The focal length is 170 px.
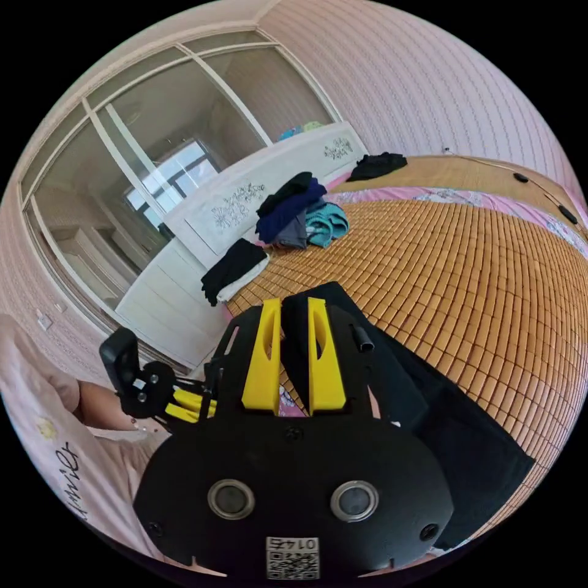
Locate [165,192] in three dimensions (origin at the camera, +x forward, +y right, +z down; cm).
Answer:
(91.2, -96.6, -80.6)

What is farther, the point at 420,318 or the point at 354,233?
the point at 354,233

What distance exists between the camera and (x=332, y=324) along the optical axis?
0.307ft

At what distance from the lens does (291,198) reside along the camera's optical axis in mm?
612

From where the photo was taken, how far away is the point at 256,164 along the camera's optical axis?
98.0 cm

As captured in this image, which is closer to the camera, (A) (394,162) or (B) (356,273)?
(B) (356,273)

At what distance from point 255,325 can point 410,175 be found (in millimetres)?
1327

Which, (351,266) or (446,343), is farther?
(351,266)

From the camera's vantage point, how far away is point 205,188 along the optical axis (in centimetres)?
90.4

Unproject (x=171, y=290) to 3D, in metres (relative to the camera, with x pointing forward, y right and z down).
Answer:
(1.158, -0.977, -0.082)

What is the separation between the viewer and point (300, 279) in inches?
24.60

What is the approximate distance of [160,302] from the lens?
1138 millimetres

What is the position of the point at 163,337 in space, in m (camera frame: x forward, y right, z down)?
(1.238, -1.157, 0.317)

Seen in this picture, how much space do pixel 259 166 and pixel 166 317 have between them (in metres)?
1.38

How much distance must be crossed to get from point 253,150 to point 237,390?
1.59 m

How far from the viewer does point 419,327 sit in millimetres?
296

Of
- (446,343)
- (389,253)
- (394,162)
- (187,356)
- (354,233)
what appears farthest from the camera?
(187,356)

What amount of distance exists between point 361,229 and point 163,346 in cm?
173.6

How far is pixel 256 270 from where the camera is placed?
30.74 inches

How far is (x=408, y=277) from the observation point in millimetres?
398

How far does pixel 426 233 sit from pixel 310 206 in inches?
17.73

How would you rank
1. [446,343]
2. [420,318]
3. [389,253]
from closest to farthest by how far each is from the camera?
[446,343] → [420,318] → [389,253]

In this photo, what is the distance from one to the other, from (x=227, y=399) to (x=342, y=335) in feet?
0.20
